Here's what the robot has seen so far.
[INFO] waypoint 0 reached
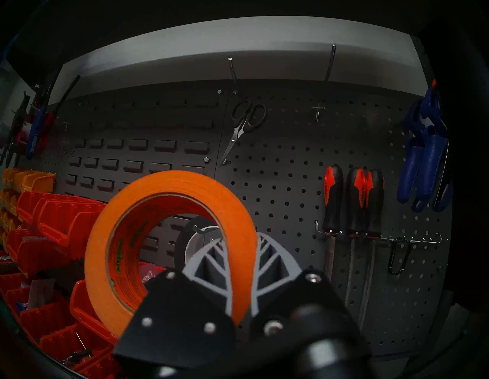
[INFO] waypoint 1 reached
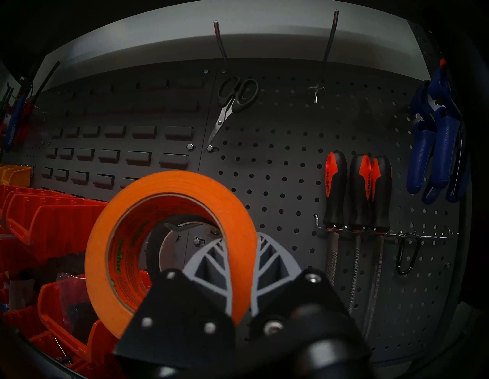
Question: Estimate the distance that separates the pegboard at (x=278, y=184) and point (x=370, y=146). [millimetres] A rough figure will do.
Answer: 158

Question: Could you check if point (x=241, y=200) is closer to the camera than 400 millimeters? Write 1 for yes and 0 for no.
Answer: 1

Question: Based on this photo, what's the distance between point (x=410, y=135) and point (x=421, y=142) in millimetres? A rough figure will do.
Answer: 71

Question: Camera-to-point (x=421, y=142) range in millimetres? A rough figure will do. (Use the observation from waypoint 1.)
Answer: 205

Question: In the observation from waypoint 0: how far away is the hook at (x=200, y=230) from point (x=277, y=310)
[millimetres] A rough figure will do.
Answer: 168

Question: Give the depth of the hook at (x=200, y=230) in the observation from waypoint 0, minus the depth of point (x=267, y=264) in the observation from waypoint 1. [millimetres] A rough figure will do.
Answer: 129

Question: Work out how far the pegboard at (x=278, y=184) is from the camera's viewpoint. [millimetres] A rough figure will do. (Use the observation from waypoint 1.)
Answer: 283

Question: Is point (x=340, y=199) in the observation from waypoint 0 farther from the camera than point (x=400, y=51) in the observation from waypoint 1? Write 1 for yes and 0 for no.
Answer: 0

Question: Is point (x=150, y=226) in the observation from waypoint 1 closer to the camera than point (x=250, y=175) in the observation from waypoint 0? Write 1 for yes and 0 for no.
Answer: 1

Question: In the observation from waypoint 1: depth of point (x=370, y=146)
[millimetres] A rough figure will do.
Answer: 269

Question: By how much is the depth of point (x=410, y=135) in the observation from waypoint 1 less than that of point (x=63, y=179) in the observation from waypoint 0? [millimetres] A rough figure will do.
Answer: 182

